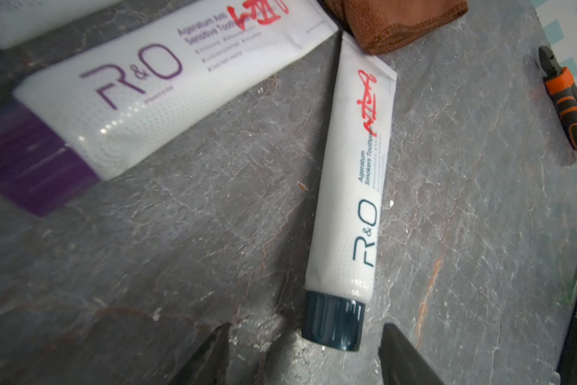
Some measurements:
Please report the distance between the fingertips and the red scribble @ <367, 101>. Measure in inches. Answer in a sentence. Answer: It measures 4.9 in.
how far is the white toothpaste tube @ <341, 274> off the gripper centerline, left or right? Measure in inches. Tell me briefly. Answer: 0.7 in to the right or so.
What forward distance along the gripper's axis separates the fingertips from the brown cloth @ <386, 24>? Measure in inches. Tell me briefly. Answer: 4.6 in in the pointing direction.
So is the brown cloth @ <386, 24> left of the fingers, or right of them? Answer in a sentence. Answer: The answer is right.
What's the remaining forward stroke to the white toothpaste tube @ <341, 274>? Measure in inches. Tell me briefly. Answer: Roughly 0.9 in.
